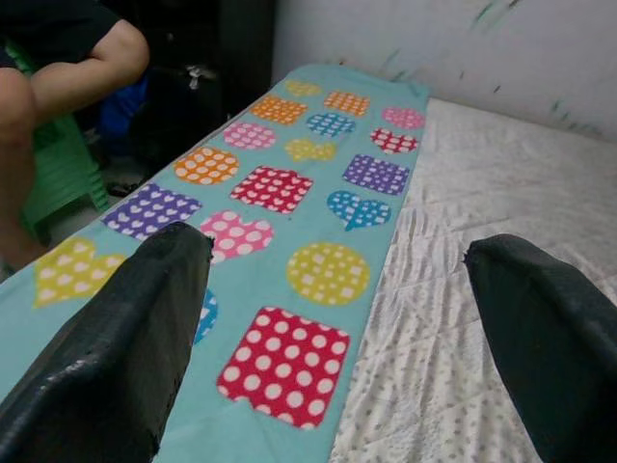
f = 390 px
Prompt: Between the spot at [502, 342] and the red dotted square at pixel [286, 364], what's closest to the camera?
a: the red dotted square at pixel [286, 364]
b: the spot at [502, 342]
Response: b

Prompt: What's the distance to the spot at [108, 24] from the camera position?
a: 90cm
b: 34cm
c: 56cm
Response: a

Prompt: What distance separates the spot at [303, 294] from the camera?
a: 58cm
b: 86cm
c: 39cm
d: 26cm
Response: a

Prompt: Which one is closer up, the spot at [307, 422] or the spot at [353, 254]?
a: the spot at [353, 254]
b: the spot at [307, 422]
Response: b

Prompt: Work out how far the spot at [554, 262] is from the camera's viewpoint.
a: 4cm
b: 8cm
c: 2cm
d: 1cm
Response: b

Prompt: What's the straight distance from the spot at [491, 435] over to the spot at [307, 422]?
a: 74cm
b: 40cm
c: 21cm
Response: c

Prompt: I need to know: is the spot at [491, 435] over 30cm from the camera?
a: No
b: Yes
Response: b

